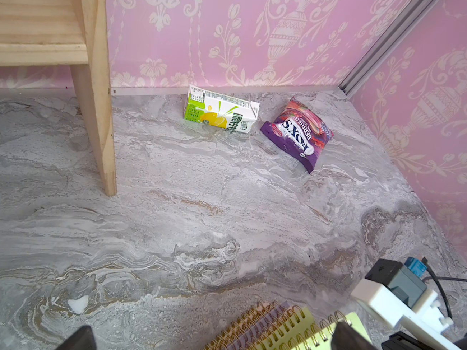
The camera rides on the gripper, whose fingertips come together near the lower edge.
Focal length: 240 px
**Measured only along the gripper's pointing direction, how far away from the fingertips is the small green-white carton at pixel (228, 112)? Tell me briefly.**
Estimated 40.2 cm.

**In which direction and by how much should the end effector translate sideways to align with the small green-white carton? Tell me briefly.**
Should be 2.5 cm to the right.

